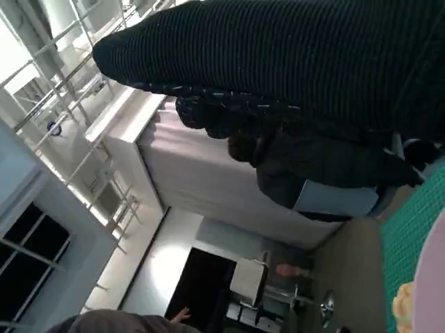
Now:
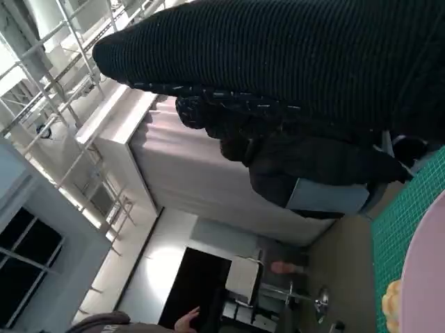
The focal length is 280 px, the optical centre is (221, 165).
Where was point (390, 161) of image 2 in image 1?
[400, 164]
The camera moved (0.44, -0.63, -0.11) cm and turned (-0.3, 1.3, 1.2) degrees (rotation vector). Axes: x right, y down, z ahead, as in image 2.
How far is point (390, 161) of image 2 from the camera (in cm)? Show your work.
Same point in image 1: (400, 164)
Lens distortion: small
Without the rotation = (400, 164) rotated by (0.3, -1.3, -1.2) degrees = (391, 159)
Parallax in y = 159 - 161 = -2 px, too small to triangulate
Estimated depth ≈ 95.3 cm
